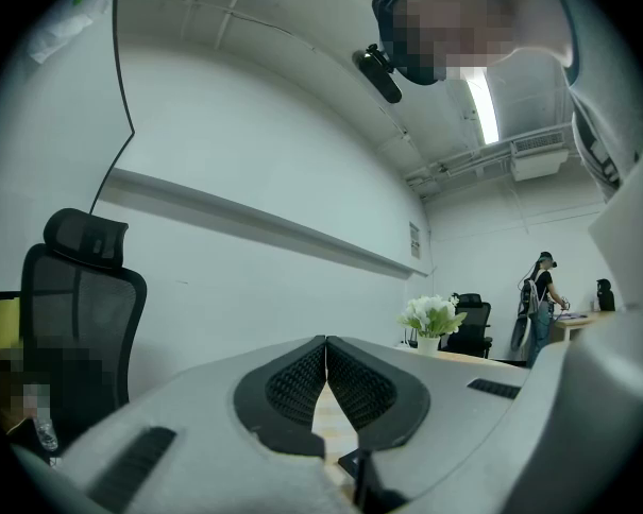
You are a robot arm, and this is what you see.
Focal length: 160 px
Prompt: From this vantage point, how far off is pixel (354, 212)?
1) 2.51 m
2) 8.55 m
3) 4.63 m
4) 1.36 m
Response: 4

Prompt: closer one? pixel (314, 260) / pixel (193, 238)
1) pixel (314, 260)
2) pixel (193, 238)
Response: 2

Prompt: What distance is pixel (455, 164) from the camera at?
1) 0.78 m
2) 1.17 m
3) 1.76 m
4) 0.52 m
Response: 3

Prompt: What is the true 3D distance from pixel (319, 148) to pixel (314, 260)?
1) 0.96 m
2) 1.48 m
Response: 1

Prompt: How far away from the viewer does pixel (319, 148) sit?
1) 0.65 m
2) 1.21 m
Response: 2

